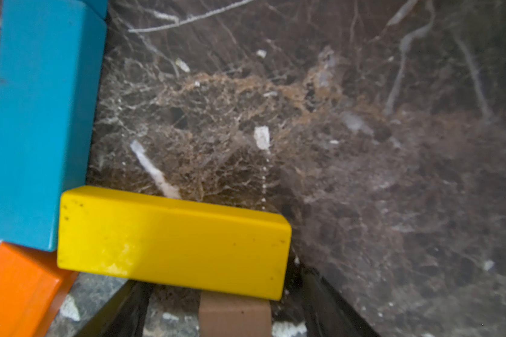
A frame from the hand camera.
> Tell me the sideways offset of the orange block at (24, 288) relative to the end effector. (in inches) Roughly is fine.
Left: 3 inches.
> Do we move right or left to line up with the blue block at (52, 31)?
Left.
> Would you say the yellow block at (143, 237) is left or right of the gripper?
Left.
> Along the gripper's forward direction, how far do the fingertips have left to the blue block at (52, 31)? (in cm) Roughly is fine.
Around 2 centimeters.
